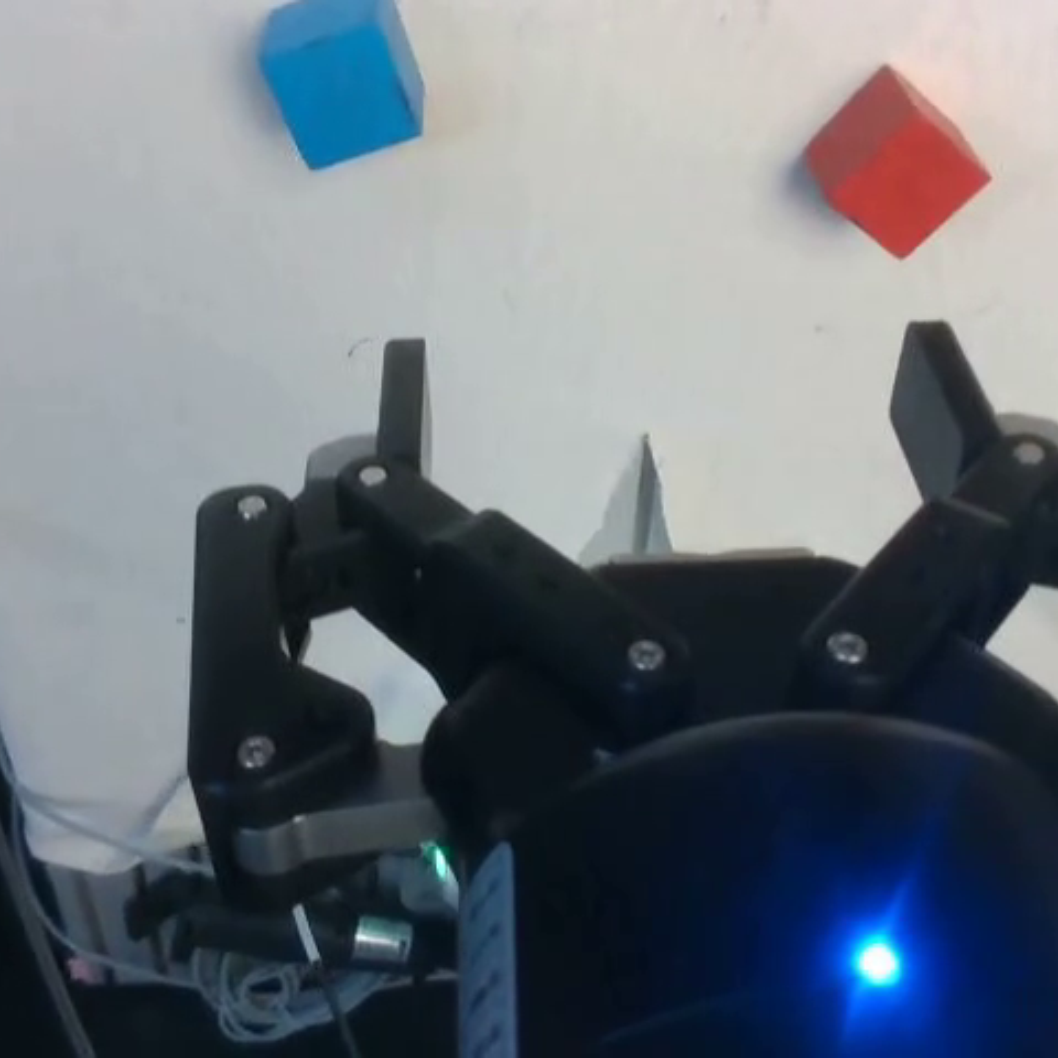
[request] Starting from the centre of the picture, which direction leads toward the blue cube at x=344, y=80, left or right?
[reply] left
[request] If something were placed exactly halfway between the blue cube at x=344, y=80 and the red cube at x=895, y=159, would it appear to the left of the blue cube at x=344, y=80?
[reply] no
